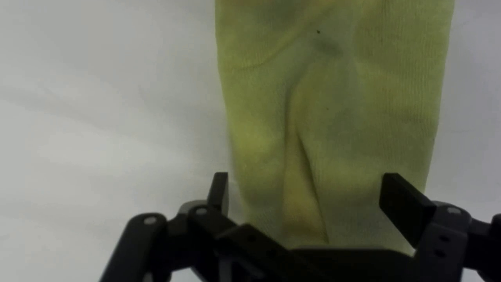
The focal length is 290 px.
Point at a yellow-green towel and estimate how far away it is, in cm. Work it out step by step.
Location: (331, 63)
Edge pixels: (228, 125), (437, 125)
Size in pixels = 437 - 228 = 209 px
Physical size ~ 12.4 cm
Distance = focal length * physical size / size in pixels = 290 * 12.4 / 209 = 17.2 cm
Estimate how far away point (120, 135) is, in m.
0.179
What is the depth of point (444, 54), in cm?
16.8
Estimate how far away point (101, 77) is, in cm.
17.6
